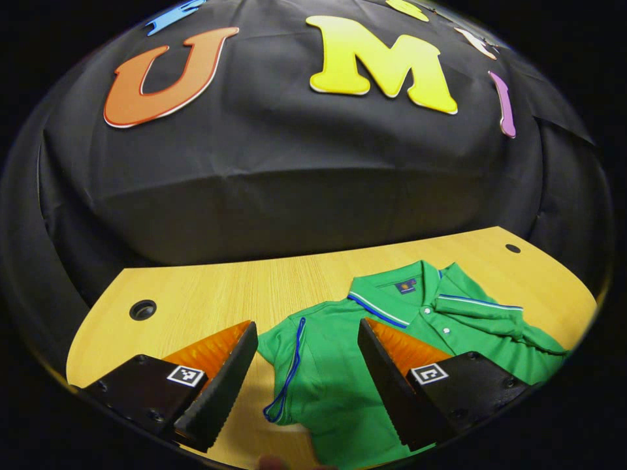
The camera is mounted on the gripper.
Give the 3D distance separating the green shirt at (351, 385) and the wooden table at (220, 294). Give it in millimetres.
226

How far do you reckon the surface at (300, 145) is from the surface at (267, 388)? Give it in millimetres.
369

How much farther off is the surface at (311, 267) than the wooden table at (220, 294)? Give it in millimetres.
70

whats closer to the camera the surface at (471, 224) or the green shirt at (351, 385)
green shirt at (351, 385)

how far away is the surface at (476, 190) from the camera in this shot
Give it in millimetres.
397

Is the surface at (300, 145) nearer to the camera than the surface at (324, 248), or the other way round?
surface at (300, 145)

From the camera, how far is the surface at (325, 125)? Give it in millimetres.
299

